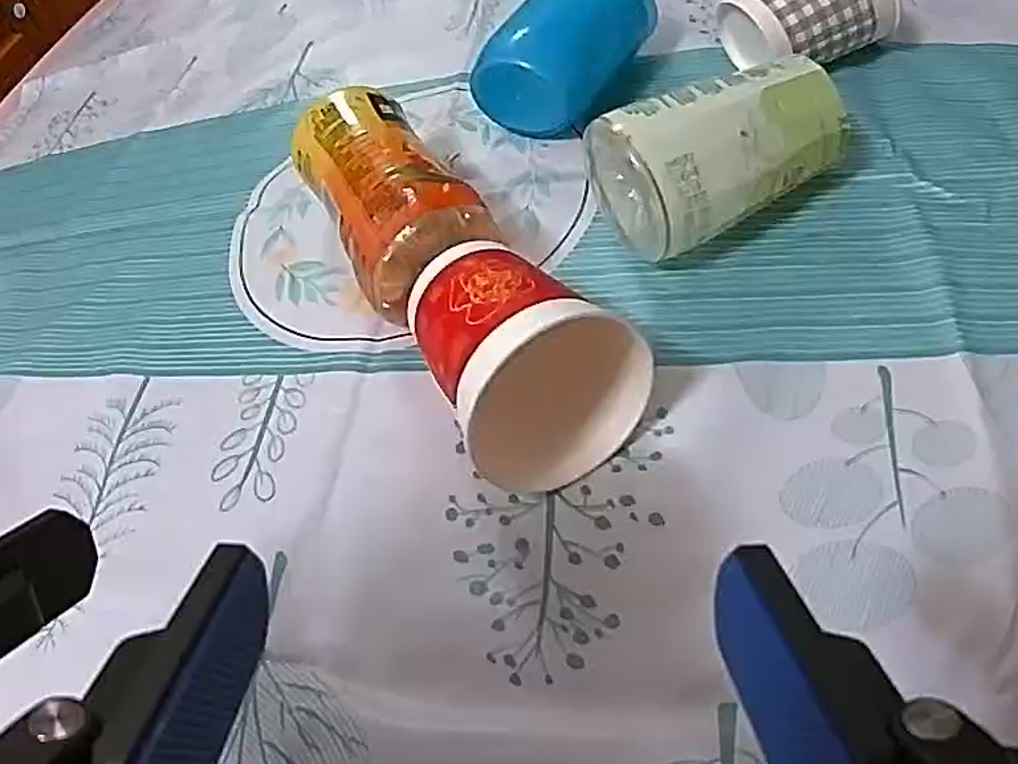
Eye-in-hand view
Query: If the teal runner at (1014, 199) were shoved to the left across the picture, would it head toward the middle or the edge?
Result: The middle.
Query: If a flash went off at the camera, which object would its light reach last, the red paper cup at (542, 378) or the blue cup at (542, 73)?
Result: The blue cup.
Query: Would a depth camera at this viewpoint give the red paper cup at (542, 378) a lesser depth reading than the blue cup at (542, 73)?
Result: Yes.
Query: To touch the red paper cup at (542, 378) and then the teal runner at (1014, 199), should the gripper travel to the right or left?
Result: Right.
